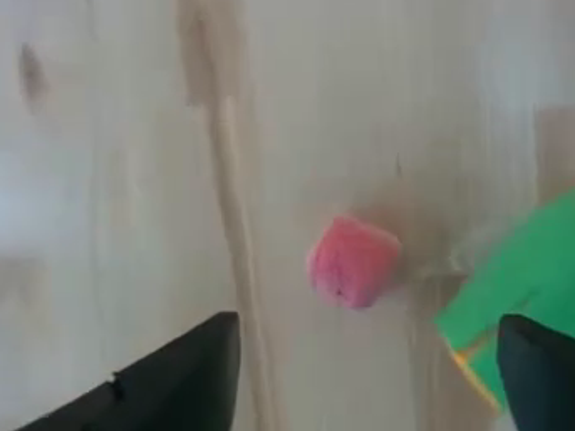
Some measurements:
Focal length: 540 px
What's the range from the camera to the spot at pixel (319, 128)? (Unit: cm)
About 21.3 centimetres

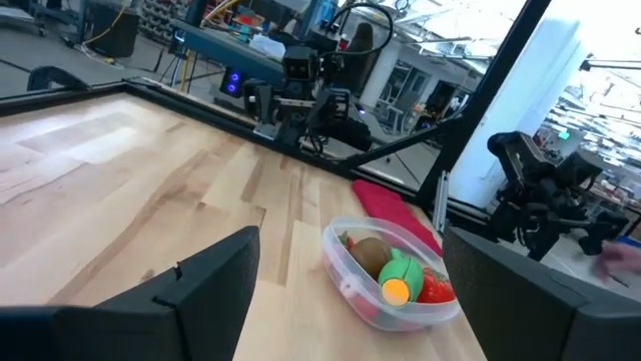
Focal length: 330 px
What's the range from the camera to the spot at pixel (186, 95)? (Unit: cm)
About 83.9 centimetres

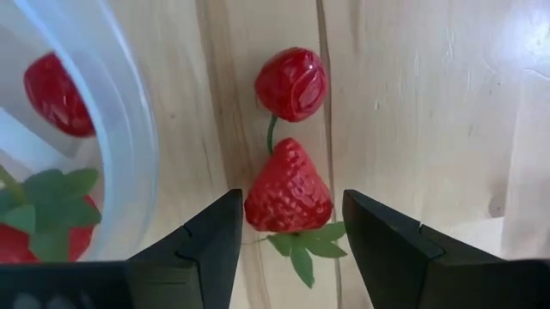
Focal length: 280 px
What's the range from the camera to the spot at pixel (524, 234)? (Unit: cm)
About 14.6 centimetres

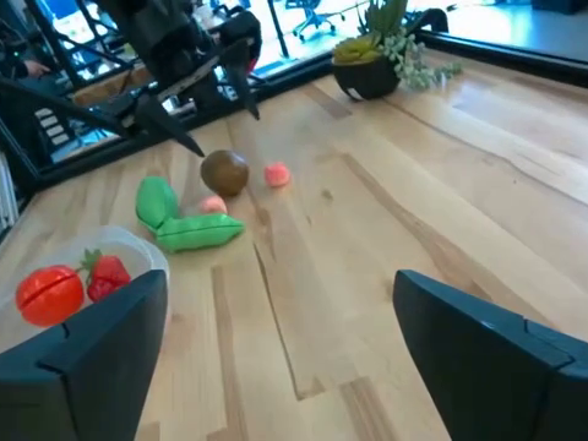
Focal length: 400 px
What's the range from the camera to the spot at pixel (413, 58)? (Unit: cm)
About 53.7 centimetres

